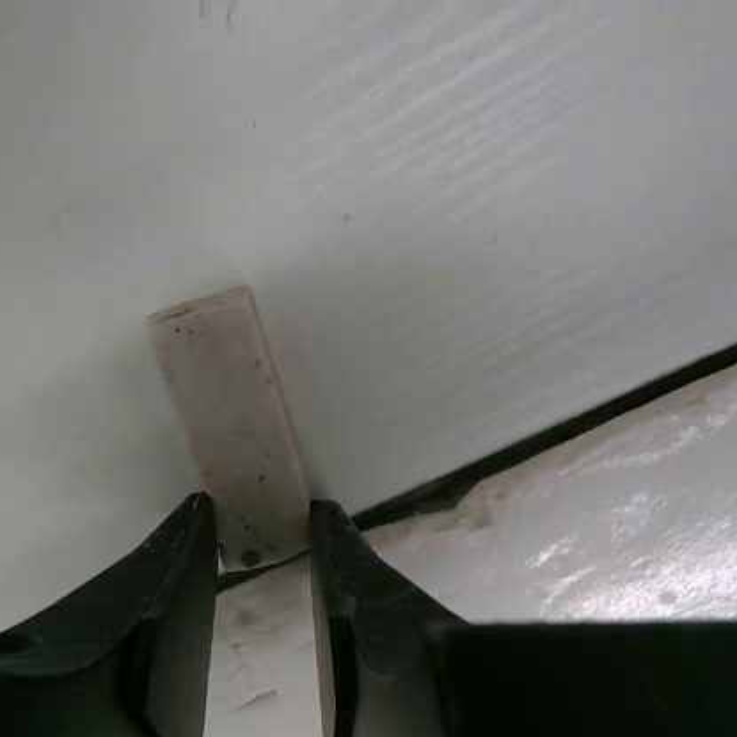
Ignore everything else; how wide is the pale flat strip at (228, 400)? 0.8 inches
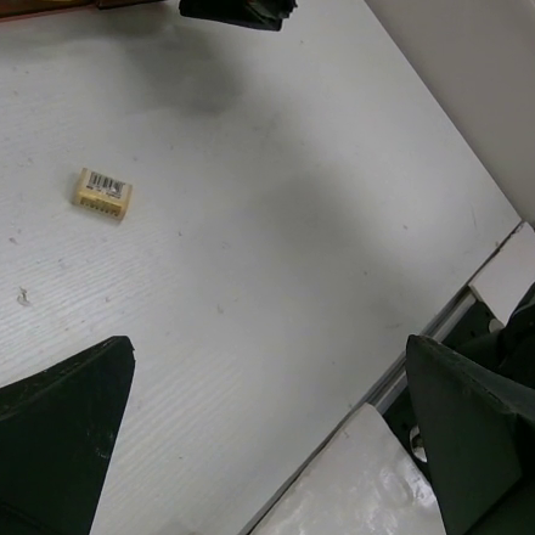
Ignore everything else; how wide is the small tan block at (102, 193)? 1.3 inches
